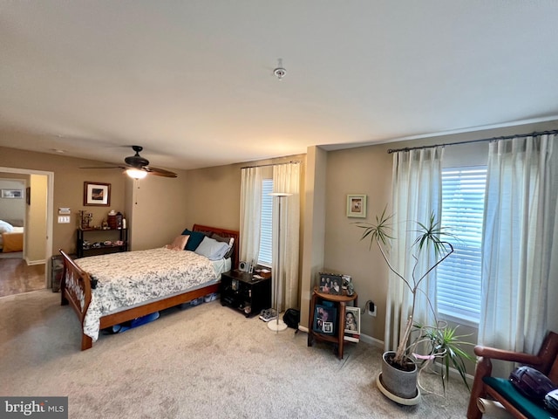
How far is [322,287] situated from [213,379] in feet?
4.78

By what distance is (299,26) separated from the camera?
101 centimetres

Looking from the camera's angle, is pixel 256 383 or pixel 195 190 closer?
pixel 256 383

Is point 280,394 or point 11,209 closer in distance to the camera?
point 280,394

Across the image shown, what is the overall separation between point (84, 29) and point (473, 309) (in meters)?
3.55

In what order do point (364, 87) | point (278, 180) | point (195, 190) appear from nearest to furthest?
point (364, 87) → point (278, 180) → point (195, 190)

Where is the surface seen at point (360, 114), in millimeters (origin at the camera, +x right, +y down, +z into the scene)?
(707, -820, 1947)

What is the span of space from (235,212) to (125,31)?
3.42 meters

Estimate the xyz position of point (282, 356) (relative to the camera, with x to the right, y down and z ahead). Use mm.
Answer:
(43, 1626, 2486)

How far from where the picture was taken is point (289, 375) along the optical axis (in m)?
2.20

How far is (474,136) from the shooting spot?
2.19m

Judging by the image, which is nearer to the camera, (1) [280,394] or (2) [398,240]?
(1) [280,394]

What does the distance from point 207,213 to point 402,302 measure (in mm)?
3962

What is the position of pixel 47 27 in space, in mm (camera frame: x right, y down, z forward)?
(-1073, -842, 1041)

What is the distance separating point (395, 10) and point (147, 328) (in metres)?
3.81

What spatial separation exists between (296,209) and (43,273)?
5.63m

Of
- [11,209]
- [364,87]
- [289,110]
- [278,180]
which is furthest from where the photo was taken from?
[11,209]

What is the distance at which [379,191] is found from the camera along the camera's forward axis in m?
2.72

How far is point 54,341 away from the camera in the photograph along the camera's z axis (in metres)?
2.56

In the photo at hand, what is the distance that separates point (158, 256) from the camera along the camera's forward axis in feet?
12.8

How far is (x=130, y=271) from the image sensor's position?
303cm

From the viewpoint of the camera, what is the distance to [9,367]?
7.00ft

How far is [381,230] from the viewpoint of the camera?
2658 millimetres
